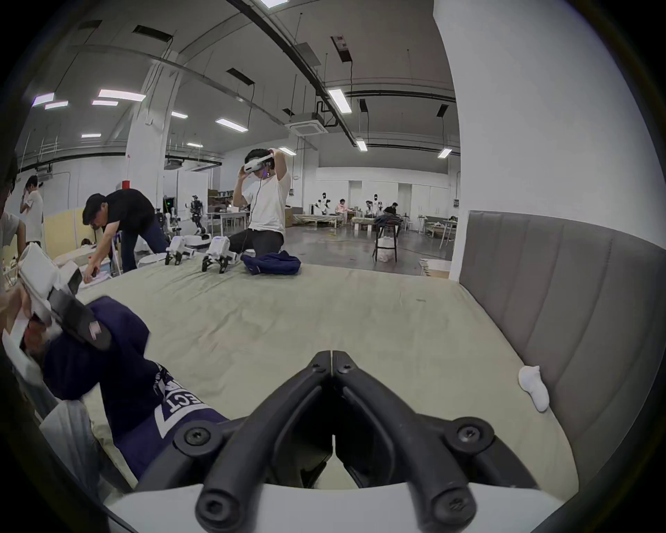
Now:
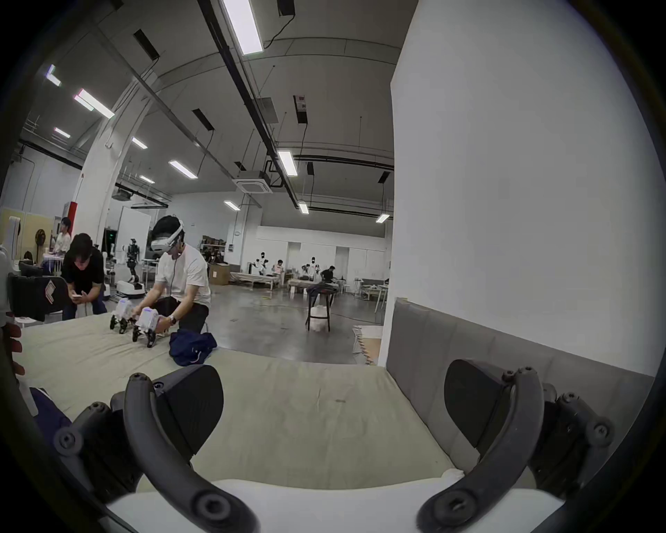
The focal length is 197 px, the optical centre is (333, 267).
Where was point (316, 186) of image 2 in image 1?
[371, 123]
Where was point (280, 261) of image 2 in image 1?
[342, 200]
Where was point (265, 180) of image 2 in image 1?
[318, 121]
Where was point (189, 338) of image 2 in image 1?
[271, 254]
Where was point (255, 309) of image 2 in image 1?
[321, 245]
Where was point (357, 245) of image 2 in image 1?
[419, 181]
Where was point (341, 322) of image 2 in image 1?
[407, 255]
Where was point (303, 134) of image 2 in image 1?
[350, 72]
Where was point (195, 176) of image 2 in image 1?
[245, 129]
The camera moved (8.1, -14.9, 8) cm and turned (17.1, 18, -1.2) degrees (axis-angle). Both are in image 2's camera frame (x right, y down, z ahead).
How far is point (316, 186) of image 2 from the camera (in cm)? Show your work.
Match in image 1: (371, 123)
Lens distortion: too large to triangulate
Depth ≈ 957.2 cm
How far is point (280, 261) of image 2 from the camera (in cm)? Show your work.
Match in image 1: (342, 200)
Lens distortion: small
With the camera's turn undone = (342, 200) rotated by (-17.1, -18, 1.2) degrees = (280, 260)
Disparity in y = 260 - 261 = -1 px, too small to triangulate
Depth ≈ 878.0 cm
